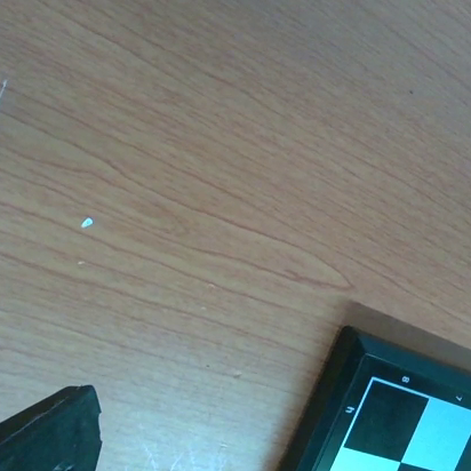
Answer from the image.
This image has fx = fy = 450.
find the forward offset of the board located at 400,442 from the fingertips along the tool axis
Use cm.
7.3
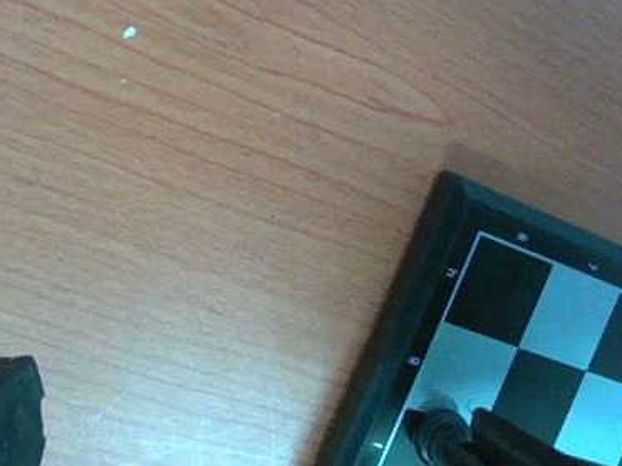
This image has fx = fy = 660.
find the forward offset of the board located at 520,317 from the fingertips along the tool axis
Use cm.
11.2
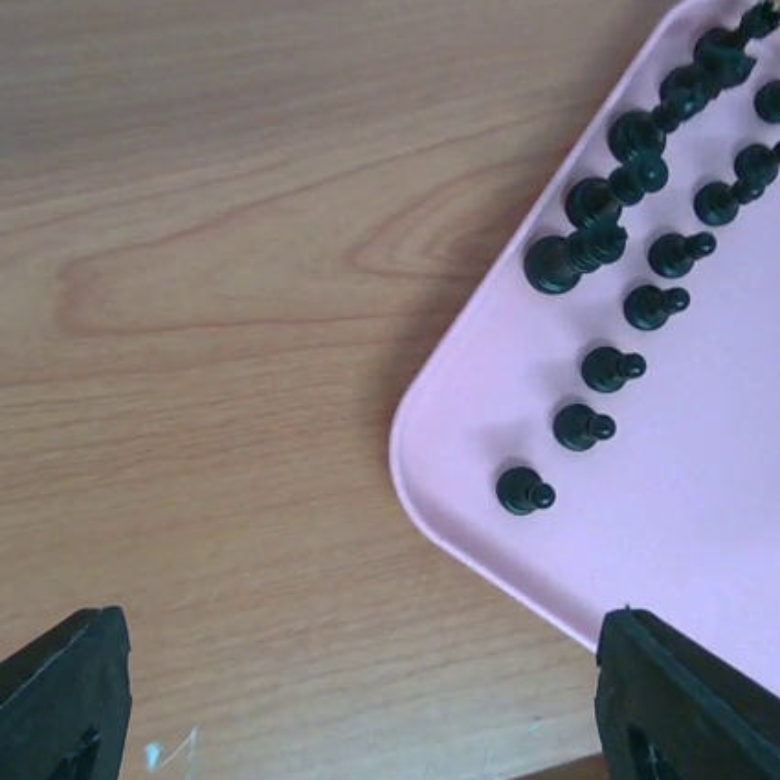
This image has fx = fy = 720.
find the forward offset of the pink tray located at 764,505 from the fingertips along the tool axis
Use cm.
14.2
